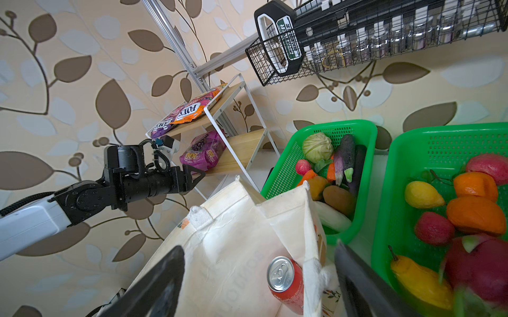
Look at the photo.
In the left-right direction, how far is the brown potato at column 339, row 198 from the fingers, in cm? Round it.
19 right

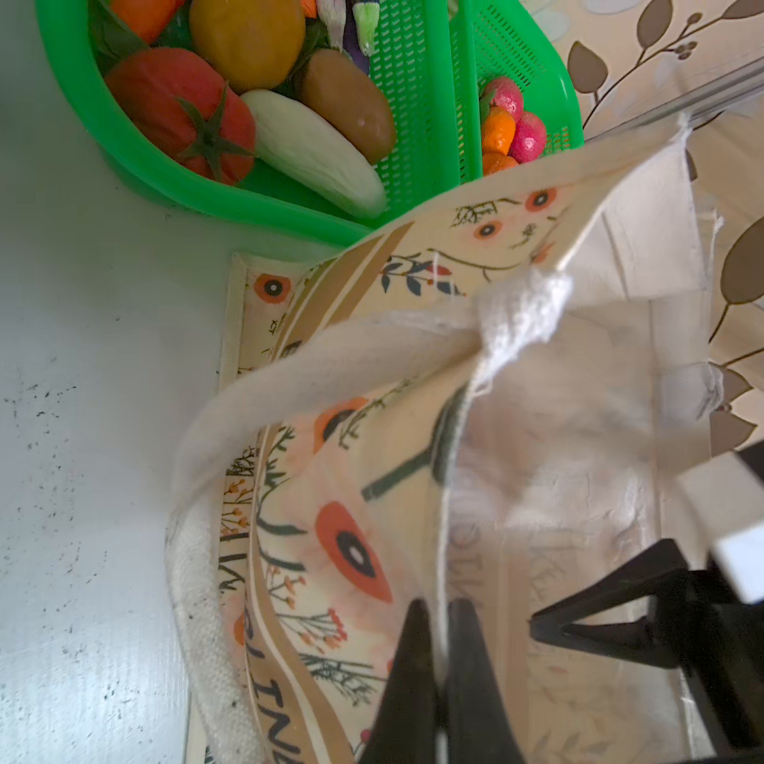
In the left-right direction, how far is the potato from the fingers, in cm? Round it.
7 left

